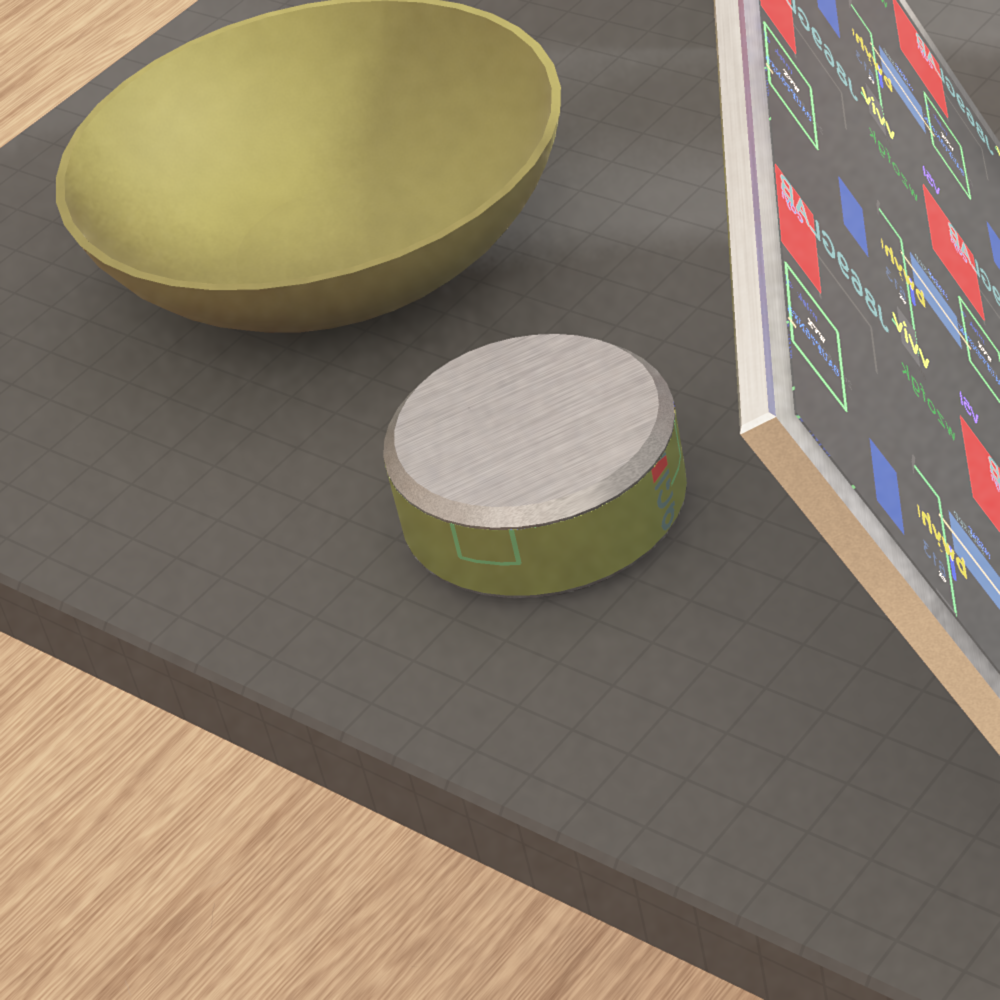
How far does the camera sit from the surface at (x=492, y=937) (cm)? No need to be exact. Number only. 166
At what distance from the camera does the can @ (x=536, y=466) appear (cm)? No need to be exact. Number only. 73
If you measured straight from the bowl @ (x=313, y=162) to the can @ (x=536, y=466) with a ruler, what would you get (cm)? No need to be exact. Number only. 23
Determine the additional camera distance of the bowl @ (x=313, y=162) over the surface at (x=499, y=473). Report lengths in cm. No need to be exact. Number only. 19
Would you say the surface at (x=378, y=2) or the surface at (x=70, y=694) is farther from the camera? surface at (x=70, y=694)
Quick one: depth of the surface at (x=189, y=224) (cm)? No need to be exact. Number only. 91
